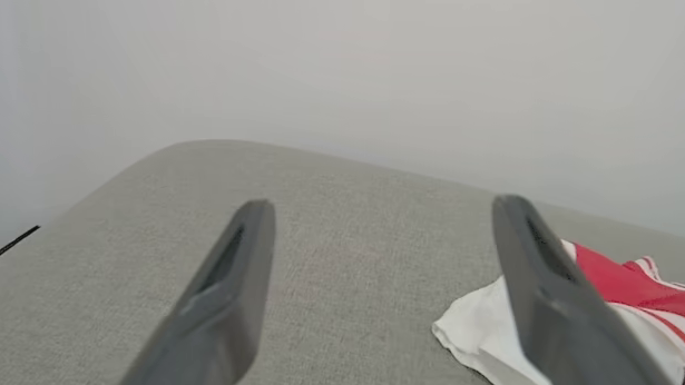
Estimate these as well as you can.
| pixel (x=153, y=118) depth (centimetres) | 74 |
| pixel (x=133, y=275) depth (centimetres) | 37 |
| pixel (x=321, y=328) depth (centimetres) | 33 |
